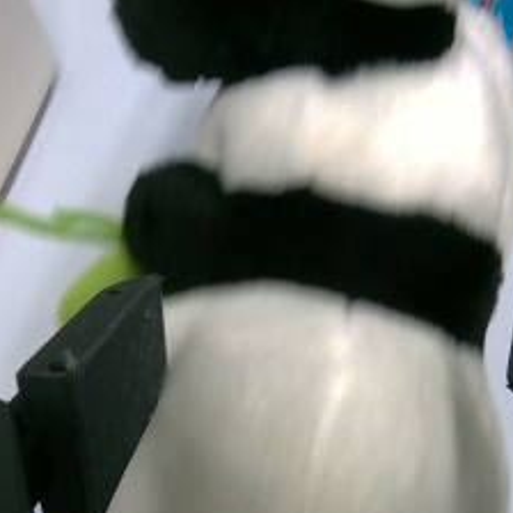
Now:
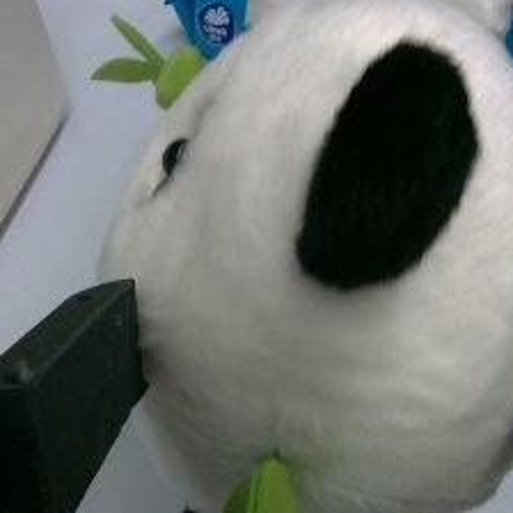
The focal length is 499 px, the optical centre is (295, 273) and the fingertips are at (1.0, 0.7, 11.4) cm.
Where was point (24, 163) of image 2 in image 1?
[14, 135]
